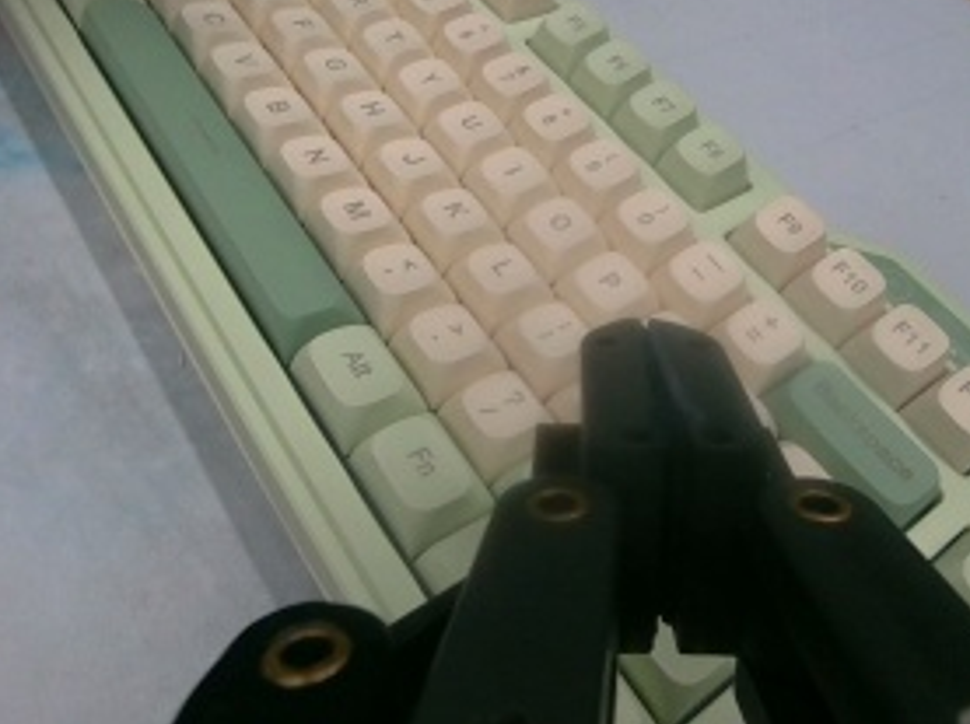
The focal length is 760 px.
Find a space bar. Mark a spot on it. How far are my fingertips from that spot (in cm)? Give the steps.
Where the fingertips would meet: at (643, 408), depth: about 11.2 cm
Space bar: at (292, 295), depth: about 14.8 cm
Forward = object depth - fingertip depth = 14.8 - 11.2 = 3.6 cm
Right of the fingertips: about -6.5 cm
Down from the fingertips: about -2.0 cm
Total distance = sqrt(forward^2 + right^2 + down^2) = sqrt(3.6^2 + (-6.5)^2 + (-2.0)^2) = 7.7 cm
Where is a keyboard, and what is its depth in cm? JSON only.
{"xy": [421, 183], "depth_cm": 17.3}
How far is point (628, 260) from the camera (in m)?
0.17
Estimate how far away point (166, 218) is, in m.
0.16
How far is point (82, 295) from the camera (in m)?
0.17
